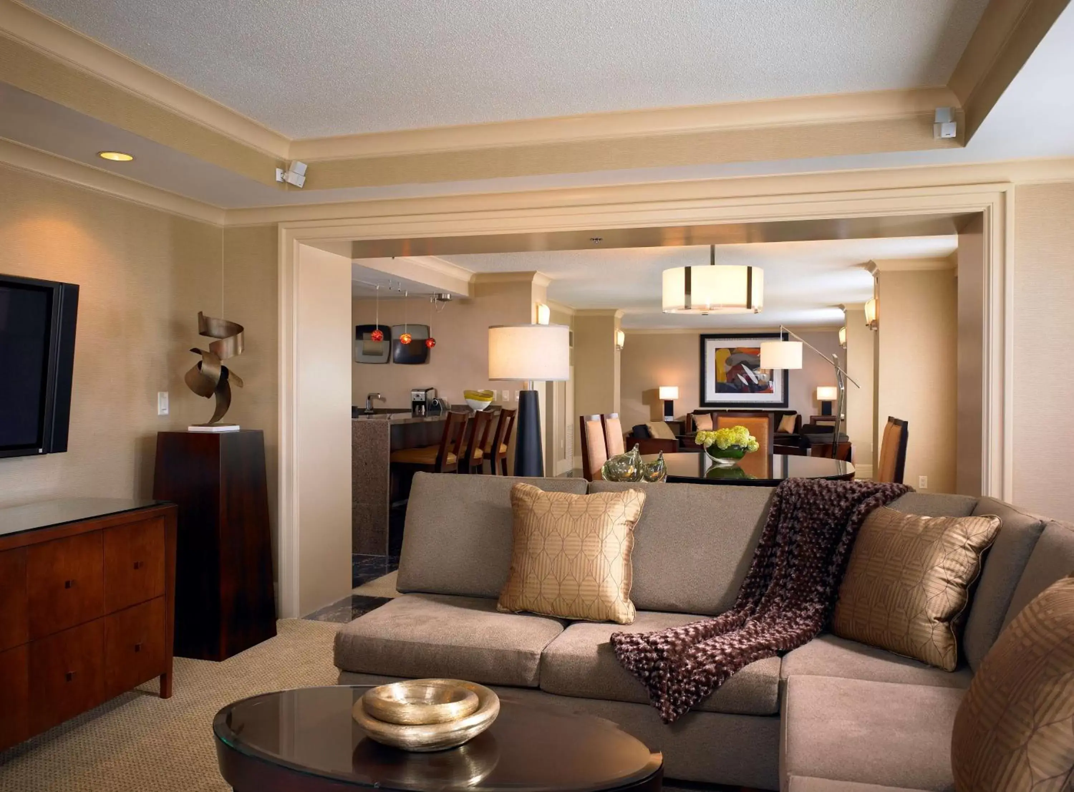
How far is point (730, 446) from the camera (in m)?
4.719
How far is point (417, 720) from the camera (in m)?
1.683
